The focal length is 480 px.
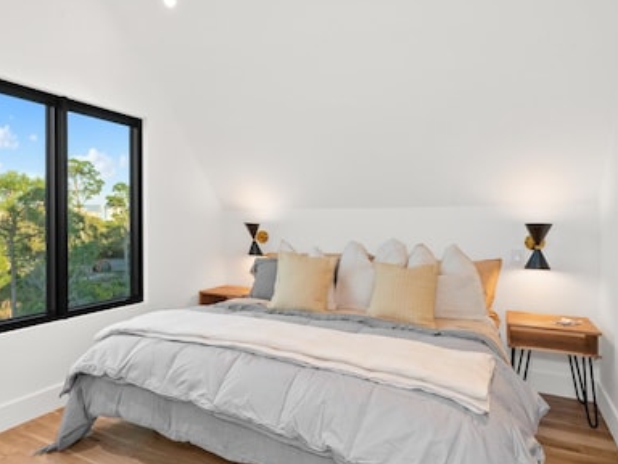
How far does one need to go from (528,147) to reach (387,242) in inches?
44.9

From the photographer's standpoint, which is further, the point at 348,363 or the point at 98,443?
the point at 98,443

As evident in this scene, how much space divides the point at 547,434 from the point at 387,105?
225 centimetres

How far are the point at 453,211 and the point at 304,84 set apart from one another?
61.5 inches

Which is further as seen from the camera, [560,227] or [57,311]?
[560,227]

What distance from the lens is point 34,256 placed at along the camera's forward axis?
298 centimetres

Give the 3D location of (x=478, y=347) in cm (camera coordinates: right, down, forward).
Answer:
(85, 59, 268)

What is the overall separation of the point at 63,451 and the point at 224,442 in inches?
39.2

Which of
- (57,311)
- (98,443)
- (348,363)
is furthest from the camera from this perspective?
(57,311)

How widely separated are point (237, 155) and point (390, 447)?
9.80 feet

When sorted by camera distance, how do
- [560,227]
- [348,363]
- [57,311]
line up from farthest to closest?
[560,227]
[57,311]
[348,363]

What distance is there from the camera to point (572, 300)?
3770mm

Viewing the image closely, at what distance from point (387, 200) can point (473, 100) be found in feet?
3.62

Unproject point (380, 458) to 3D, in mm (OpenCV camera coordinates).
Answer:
(238, 796, 1782)

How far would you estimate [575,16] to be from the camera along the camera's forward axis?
2.79 metres

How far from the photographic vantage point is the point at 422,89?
3.33 m

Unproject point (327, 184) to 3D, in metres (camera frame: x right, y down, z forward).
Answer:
(0.14, -0.41, 4.22)

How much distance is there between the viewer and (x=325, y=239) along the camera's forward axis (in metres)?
4.42

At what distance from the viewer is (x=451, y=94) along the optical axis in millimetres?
3322

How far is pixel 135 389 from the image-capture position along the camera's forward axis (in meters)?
2.38

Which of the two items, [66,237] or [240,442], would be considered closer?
[240,442]

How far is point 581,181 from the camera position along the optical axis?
12.0ft

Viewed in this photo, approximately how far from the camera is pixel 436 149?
3.70m
